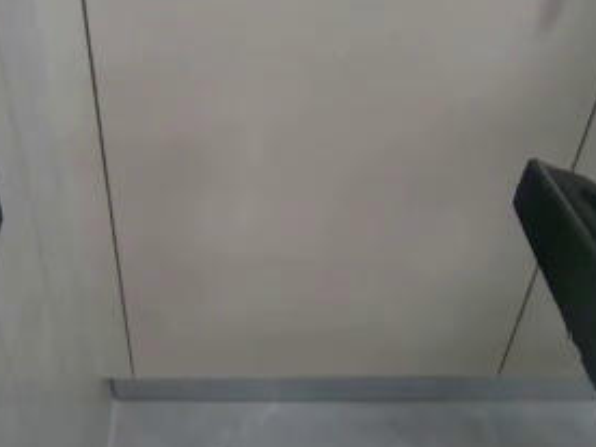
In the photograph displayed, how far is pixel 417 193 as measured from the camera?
0.622 metres

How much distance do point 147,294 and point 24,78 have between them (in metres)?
0.298

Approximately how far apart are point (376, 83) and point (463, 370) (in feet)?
1.315

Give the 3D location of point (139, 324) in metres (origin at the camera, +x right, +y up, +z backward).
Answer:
(-0.166, -0.105, -0.717)

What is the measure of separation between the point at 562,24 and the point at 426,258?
24.4cm

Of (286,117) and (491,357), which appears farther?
(491,357)

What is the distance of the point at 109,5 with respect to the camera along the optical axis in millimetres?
479

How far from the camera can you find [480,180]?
0.617m

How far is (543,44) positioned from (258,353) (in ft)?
1.391

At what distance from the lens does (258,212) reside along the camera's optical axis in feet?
2.052

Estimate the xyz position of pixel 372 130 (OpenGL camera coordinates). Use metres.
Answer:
(0.058, 0.074, -0.571)

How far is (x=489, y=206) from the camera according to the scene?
25.14 inches

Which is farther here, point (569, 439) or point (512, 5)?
point (569, 439)

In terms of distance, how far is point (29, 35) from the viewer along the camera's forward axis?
0.457 metres

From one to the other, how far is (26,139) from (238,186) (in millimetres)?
197

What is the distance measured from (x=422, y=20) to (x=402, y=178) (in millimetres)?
146

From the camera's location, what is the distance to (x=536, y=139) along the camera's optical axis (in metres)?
0.591

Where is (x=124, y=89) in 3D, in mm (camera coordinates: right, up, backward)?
(-134, 104, -529)

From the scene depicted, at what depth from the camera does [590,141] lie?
58.1 centimetres

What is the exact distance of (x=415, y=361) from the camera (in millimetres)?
802

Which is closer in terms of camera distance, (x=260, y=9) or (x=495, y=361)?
(x=260, y=9)
